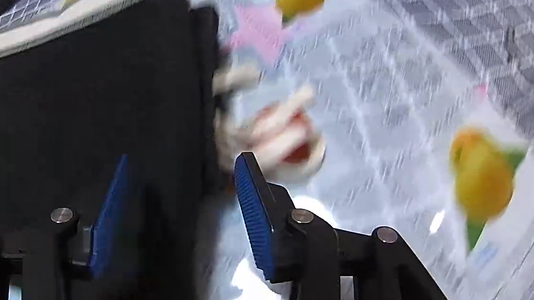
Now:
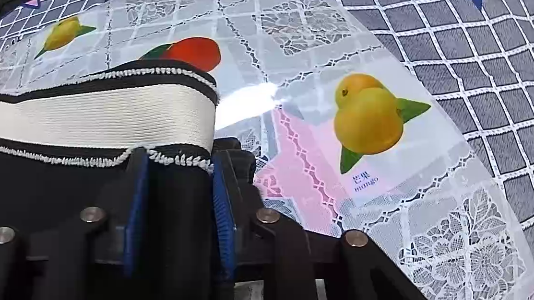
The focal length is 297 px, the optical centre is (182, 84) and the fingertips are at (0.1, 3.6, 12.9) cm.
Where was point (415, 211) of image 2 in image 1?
[337, 41]
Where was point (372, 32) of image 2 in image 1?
out of view
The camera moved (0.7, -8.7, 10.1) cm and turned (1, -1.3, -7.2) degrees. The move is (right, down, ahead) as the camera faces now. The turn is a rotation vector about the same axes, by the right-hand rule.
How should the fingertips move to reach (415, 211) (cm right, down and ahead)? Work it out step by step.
Same point in image 1: (337, 41)
Lens distortion: too large to triangulate
Estimated depth ≈ 11.6 cm
Right of the camera ≈ 13.1 cm
Down from the camera ≈ 7.1 cm
From the fingertips = (right, down, depth) − fingertips = (13.1, 7.1, 11.6) − (0.1, 3.6, 12.9) = (13.0, 3.5, -1.3) cm
Between the fingers? no
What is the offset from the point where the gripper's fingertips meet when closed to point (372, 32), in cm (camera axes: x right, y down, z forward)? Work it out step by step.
Same point in image 1: out of view, so can't triangulate
Estimated depth ≈ 21.9 cm
Right of the camera ≈ 16.7 cm
Down from the camera ≈ -4.6 cm
From the fingertips = (right, down, depth) − fingertips = (16.7, -4.6, 21.9) − (0.1, 3.6, 12.9) = (16.6, -8.2, 9.0) cm
Between the fingers? no
